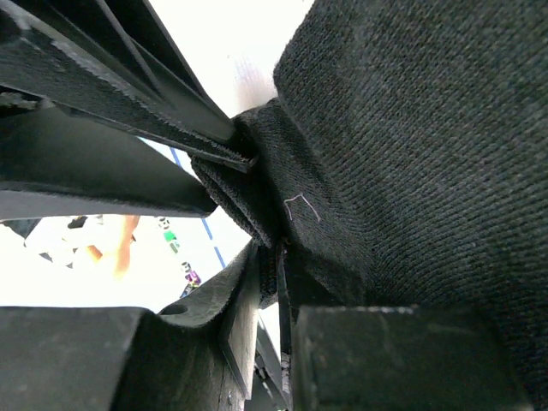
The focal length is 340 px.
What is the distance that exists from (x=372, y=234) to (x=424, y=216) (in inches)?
0.78

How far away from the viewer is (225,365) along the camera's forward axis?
8.1cm

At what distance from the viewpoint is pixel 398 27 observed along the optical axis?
5.9 cm

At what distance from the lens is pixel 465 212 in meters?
0.063

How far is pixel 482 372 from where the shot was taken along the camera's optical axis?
0.098 feet

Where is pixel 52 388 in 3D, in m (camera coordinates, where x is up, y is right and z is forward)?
(-0.016, -0.020, 0.030)

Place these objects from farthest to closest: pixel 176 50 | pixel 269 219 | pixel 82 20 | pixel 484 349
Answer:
pixel 269 219
pixel 176 50
pixel 82 20
pixel 484 349

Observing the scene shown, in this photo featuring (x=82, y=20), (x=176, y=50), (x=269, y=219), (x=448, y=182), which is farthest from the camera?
(x=269, y=219)

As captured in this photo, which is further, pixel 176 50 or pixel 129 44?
pixel 176 50

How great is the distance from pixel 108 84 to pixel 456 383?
89 millimetres

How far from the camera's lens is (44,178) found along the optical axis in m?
0.094

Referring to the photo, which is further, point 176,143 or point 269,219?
point 269,219

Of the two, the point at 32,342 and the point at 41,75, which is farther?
the point at 41,75

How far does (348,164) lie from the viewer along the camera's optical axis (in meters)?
0.083

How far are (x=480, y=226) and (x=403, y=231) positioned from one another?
2.0 centimetres

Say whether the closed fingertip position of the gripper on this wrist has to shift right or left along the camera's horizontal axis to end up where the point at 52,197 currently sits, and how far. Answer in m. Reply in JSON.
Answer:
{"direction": "left", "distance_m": 0.060}

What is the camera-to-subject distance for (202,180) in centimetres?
12.8

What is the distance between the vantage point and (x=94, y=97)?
81mm

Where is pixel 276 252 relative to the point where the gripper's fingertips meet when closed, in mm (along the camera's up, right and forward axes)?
(-2, 4, -9)

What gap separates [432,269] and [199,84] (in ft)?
0.311

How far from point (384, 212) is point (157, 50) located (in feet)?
0.298

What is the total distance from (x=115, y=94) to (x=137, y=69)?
16 mm

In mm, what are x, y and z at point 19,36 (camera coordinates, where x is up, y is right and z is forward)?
(33, -51, 65)

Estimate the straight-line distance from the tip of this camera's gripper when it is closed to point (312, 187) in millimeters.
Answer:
51

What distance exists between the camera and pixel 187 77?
116 mm

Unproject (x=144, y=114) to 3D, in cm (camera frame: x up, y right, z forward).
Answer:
(2.4, -3.7, 9.0)

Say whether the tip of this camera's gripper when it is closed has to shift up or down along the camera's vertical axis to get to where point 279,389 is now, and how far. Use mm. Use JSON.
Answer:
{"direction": "down", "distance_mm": 176}
